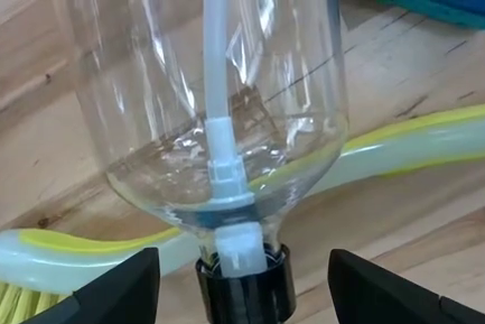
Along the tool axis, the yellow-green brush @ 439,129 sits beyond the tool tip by 0.011m.
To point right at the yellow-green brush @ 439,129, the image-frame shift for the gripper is up.
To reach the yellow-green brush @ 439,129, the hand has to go right.
